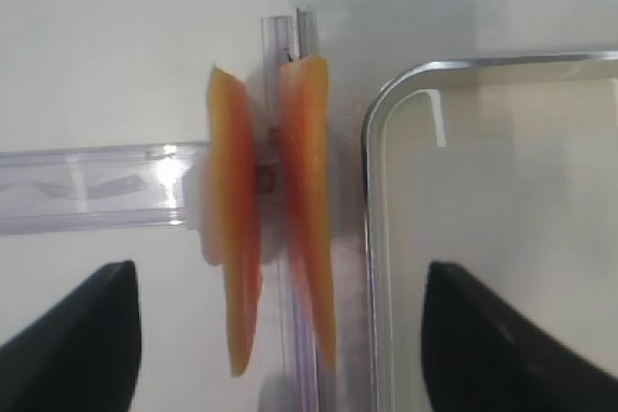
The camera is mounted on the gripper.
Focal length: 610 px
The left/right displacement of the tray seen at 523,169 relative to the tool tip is 10.3 centimeters to the right.
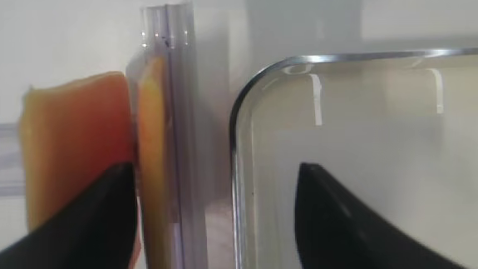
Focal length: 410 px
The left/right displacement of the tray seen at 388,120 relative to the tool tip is 8.0 centimeters to the right.
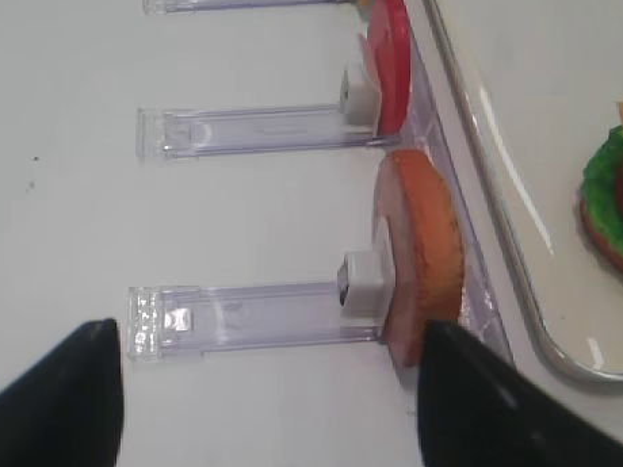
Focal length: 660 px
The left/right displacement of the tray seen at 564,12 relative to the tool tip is 21.4 centimeters to the right.
